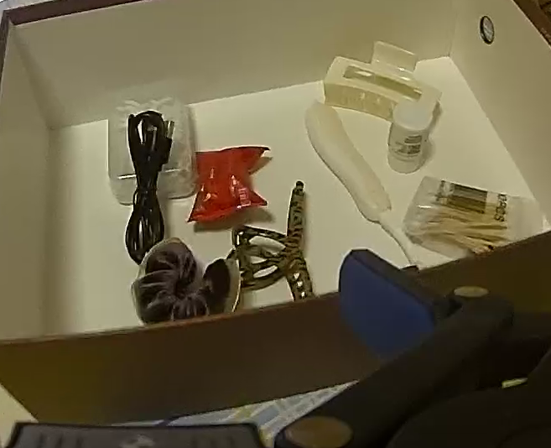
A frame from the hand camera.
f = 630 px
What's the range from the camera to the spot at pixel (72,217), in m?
0.415 m.
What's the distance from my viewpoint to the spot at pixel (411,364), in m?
0.083 m.
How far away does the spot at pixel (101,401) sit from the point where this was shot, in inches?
11.9 in.
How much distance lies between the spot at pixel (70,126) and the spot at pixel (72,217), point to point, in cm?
8.8 cm.
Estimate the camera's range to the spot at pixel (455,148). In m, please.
0.447 m.
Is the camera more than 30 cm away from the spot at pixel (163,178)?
Yes.
